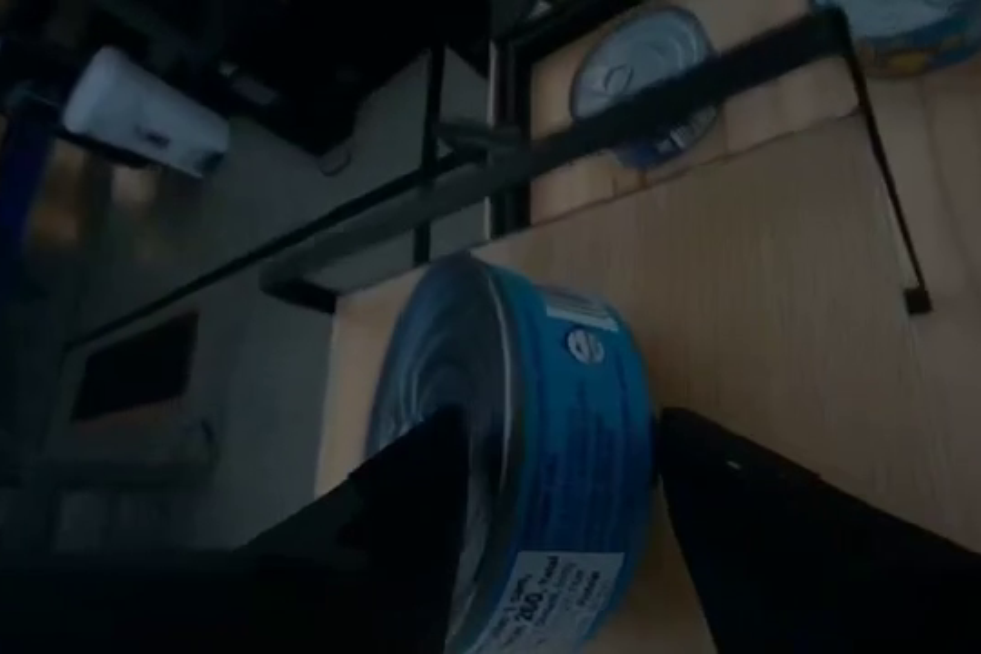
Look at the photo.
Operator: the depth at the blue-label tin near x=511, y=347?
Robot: Roughly 102 mm.
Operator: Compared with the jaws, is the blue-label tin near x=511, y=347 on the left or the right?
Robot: From what I can see, left.
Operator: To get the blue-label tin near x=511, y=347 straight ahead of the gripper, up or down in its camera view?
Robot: Move the hand up.
